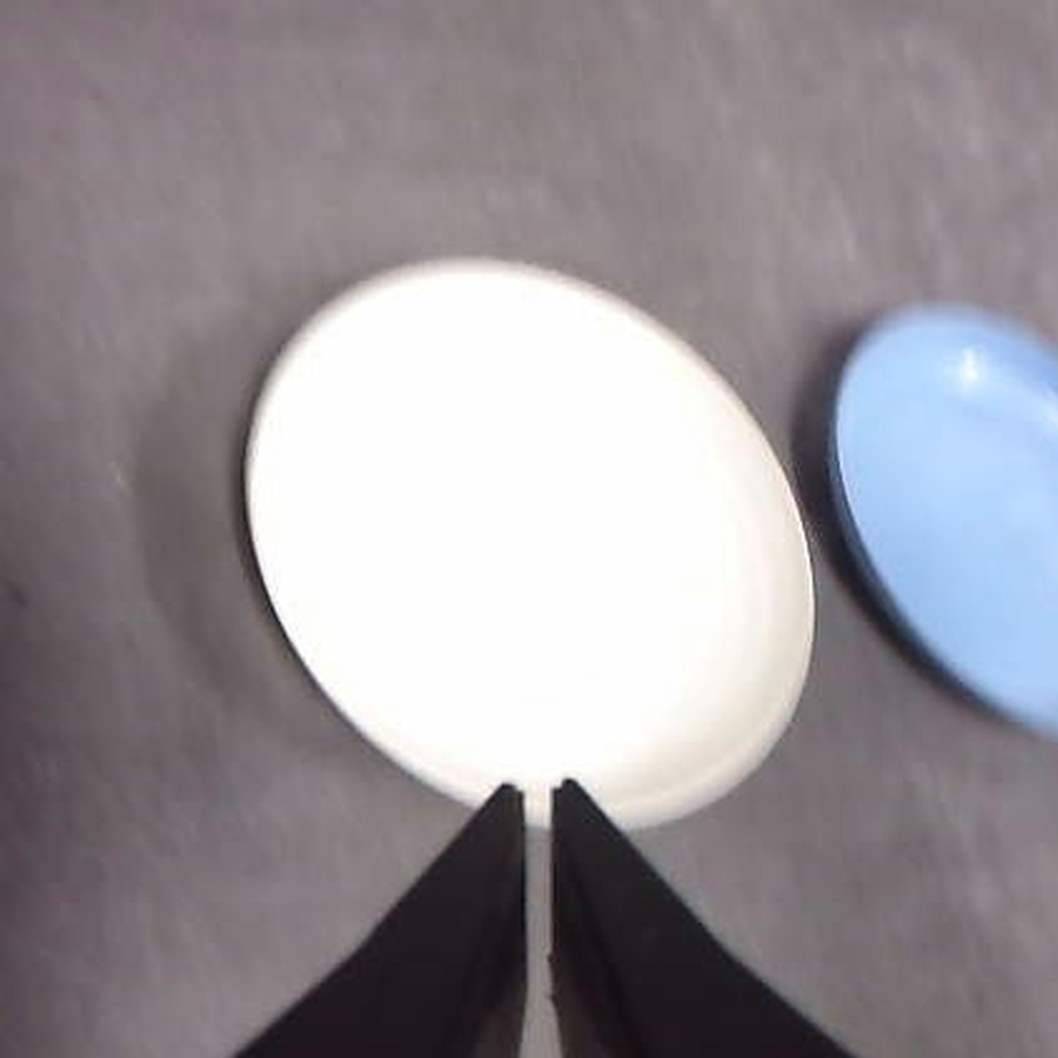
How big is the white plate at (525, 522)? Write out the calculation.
Real size ≈ 20.3 cm
Opposite edges: (309, 322), (753, 767)
Apparent size = √((753 - 309)² + (767 - 322)²) = 629 px
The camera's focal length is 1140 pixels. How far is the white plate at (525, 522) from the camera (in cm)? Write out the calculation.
Distance = focal length × real size / apparent size = 1140 × 20.3 / 629 = 36.8 cm
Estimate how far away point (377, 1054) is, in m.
0.074
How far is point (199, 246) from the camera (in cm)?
38.7
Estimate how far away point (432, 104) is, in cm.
46.4
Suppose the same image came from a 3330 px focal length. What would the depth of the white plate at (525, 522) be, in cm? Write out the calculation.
Distance = focal length × real size / apparent size = 3330 × 20.3 / 629 = 107.5 cm
